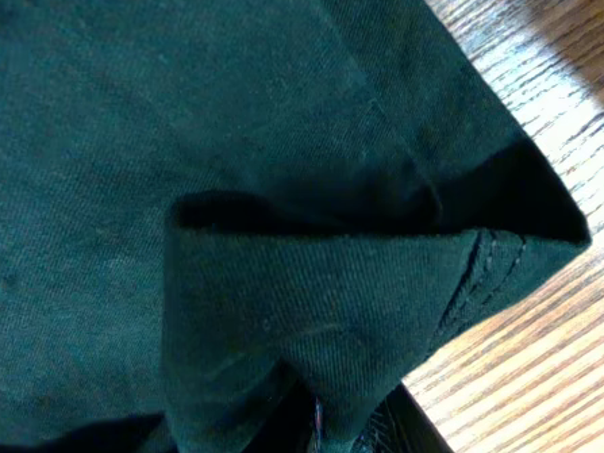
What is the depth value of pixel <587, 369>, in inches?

4.6in

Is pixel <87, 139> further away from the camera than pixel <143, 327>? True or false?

false

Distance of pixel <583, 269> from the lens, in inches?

3.9in

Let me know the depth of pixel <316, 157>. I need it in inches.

3.5in

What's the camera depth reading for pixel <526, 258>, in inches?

3.6in

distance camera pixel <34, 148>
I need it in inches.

3.3in

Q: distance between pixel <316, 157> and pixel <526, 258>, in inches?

2.0in

